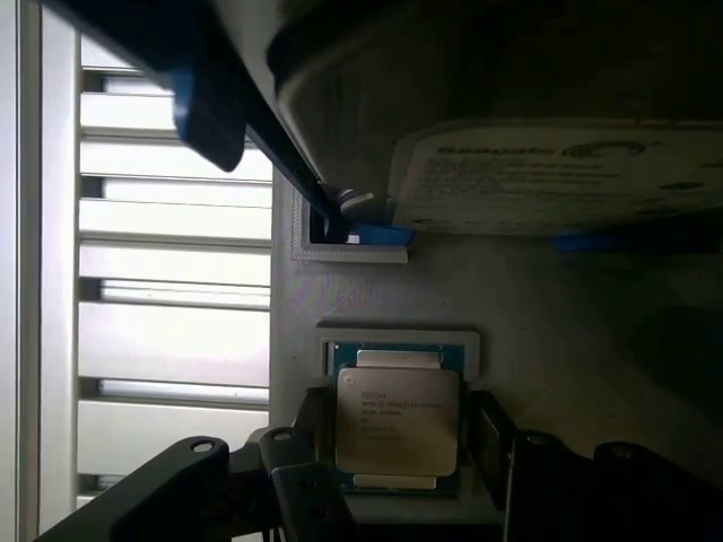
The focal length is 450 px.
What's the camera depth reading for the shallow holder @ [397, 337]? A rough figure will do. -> Measured from the camera, the shallow holder @ [397, 337] is 6in away.
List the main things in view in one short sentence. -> A CPU between black gripper fingers, a Seagate hard drive, blue plastic parts, a grey surface and white slats are in view.
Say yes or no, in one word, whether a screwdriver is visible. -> No
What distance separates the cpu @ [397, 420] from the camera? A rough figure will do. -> Seen from the camera, the cpu @ [397, 420] lies at a depth of 6in.
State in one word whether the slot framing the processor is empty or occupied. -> Occupied
